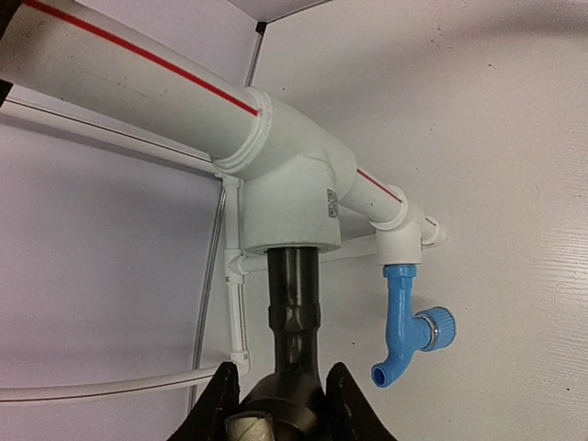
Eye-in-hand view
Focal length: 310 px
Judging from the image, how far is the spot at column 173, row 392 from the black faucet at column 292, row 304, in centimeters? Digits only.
73.7
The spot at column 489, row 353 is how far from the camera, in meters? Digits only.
0.289
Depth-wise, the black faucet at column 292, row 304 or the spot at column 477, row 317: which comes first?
black faucet at column 292, row 304
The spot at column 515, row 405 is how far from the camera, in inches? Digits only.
9.8
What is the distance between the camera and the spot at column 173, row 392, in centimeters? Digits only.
65.3
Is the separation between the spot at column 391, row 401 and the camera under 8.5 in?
No.
